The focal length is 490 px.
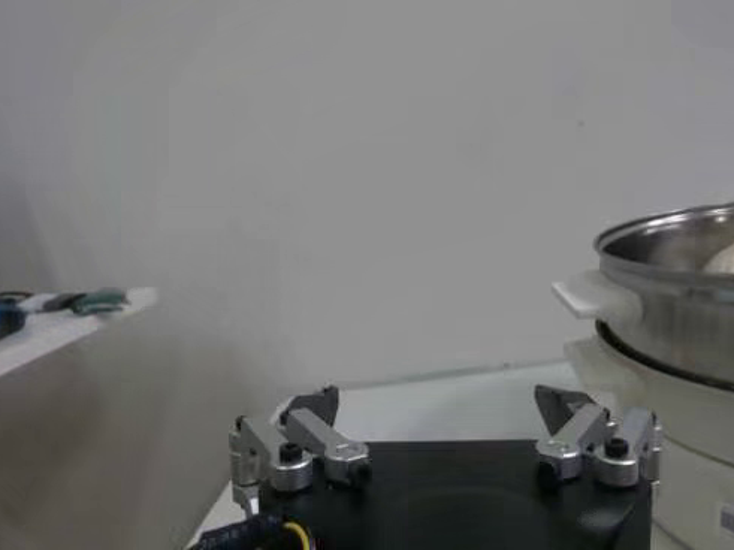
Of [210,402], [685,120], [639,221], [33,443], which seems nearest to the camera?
[639,221]

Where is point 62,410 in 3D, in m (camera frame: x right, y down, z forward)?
(-0.495, 0.221, 0.843)

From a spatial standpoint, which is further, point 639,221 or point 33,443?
point 33,443

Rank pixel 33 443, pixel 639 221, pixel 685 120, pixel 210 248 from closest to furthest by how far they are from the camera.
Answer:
1. pixel 639 221
2. pixel 685 120
3. pixel 210 248
4. pixel 33 443

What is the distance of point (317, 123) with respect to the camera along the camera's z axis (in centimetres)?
67.7

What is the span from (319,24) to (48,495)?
0.883 meters

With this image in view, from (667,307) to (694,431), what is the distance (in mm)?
86

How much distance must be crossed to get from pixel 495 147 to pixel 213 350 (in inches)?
20.30

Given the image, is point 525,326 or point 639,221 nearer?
point 639,221

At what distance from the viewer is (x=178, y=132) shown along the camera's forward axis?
2.330ft

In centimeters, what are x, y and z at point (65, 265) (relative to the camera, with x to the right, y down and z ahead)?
(-45.5, -1.4, 78.4)

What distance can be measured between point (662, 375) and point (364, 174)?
47.1 cm

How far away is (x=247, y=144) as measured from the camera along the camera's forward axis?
69.9 cm

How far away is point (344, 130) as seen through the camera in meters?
0.673

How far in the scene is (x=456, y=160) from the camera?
2.156ft

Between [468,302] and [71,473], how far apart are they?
2.389ft

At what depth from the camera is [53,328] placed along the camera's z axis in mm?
513

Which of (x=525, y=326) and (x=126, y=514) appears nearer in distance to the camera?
(x=525, y=326)

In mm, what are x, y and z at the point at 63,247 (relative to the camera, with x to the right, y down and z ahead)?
(-453, -41, 778)

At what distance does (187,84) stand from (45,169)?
0.253 meters

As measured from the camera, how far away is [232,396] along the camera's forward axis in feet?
2.598

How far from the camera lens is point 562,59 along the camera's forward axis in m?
0.605

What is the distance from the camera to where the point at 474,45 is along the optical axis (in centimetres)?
62.0
